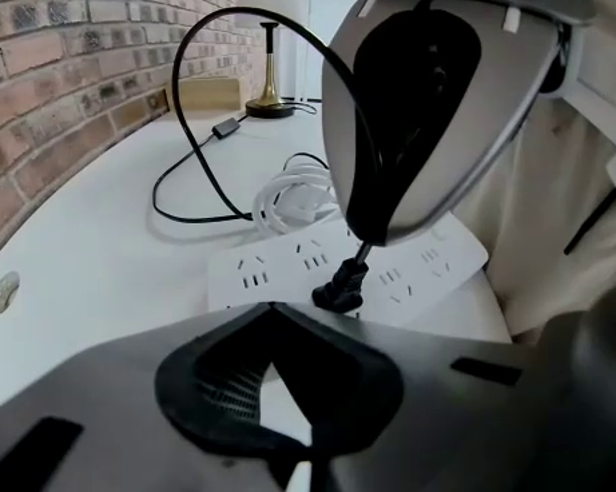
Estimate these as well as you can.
In camera coordinates, the plug @ (342, 289) has a depth of 13.2 cm.
Seen from the camera, the lamp @ (271, 32) lies at a depth of 28.1 cm.
Measured from the camera, the closer of the spot at pixel (348, 116) and the white power strip @ (282, 266) is the spot at pixel (348, 116).
In camera coordinates, the spot at pixel (425, 328) has a depth of 14.7 cm.
Weighing the spot at pixel (314, 265) against the spot at pixel (134, 187) for camera distance, the nearer is the spot at pixel (314, 265).
Relative to the camera, the spot at pixel (152, 230) sits at a depth of 16.7 cm.
